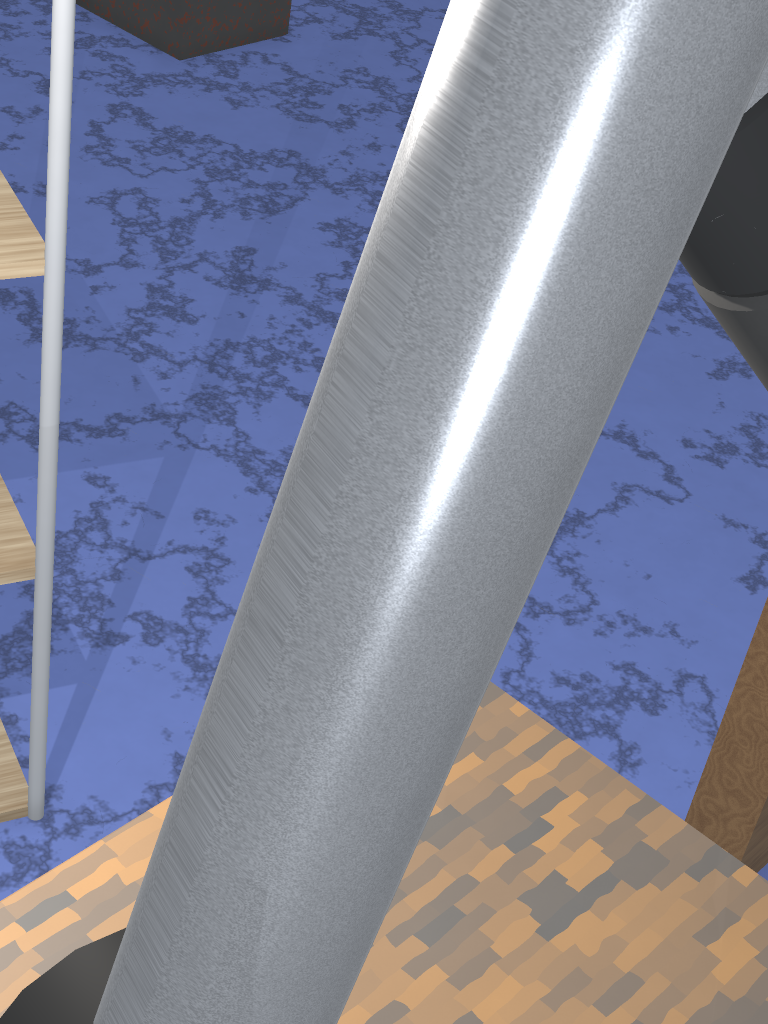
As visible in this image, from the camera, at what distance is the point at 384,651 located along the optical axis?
0.354m

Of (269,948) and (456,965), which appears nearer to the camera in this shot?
(269,948)

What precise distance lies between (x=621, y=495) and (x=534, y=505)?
6.538 feet

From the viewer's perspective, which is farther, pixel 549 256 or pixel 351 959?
pixel 351 959

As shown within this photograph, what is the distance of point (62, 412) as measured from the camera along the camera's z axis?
227.3 cm

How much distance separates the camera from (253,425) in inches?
91.20

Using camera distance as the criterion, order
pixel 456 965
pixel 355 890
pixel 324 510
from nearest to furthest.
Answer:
pixel 324 510, pixel 355 890, pixel 456 965

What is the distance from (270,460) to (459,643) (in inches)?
75.15

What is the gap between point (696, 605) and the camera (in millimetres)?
2139

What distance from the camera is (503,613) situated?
1.184ft

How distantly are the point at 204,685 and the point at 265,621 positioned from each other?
1.538m

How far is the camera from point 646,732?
193.3cm

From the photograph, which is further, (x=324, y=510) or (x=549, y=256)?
(x=324, y=510)

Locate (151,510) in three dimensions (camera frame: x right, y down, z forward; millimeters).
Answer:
(-297, -2, 2129)

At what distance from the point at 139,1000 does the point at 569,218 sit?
22.9cm

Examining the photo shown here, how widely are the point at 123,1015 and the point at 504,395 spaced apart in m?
0.203

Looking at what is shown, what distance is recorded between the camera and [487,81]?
30.4 cm

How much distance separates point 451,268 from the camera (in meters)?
0.318

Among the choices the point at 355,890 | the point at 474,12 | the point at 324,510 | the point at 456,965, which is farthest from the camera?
the point at 456,965

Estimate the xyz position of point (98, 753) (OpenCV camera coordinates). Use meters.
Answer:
(-0.304, 0.257, 1.778)

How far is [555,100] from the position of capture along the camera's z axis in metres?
0.298

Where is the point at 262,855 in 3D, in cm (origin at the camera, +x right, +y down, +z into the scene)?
(-2.8, 7.9, 38.2)

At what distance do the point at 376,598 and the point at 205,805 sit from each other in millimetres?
77
